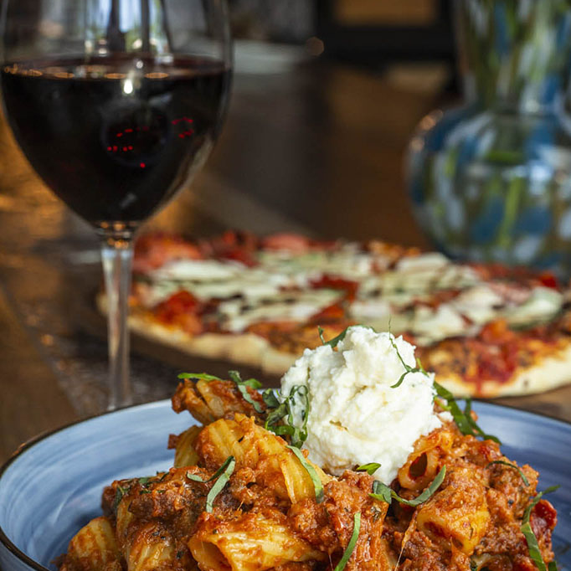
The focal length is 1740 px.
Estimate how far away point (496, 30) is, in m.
1.037
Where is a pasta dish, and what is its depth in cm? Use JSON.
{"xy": [327, 511], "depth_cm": 57.5}
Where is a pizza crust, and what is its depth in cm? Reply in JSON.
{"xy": [522, 384], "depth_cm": 86.2}
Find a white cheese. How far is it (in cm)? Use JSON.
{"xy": [363, 403], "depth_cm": 60.0}
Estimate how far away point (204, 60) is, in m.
0.714
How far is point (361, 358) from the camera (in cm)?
60.5
